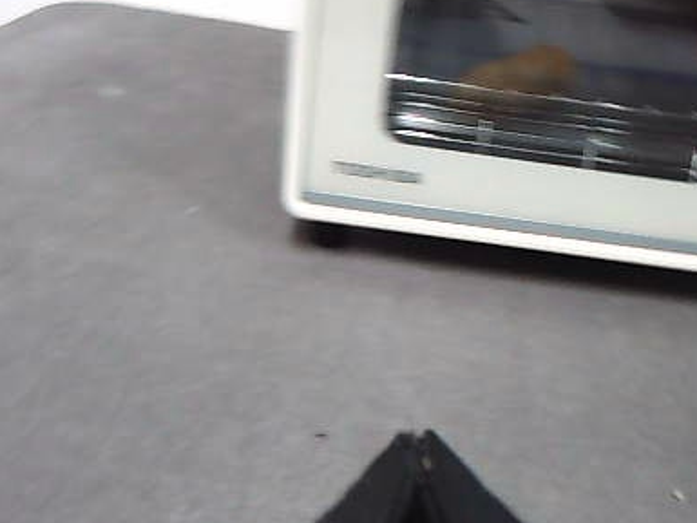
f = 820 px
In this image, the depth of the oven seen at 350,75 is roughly 36.4 centimetres.
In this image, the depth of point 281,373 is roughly 34.3 centimetres.
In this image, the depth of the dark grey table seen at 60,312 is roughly 37.1 centimetres.
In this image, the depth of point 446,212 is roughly 39.4 centimetres.
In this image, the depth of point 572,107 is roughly 36.1 centimetres.
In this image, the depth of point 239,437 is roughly 31.0 centimetres.
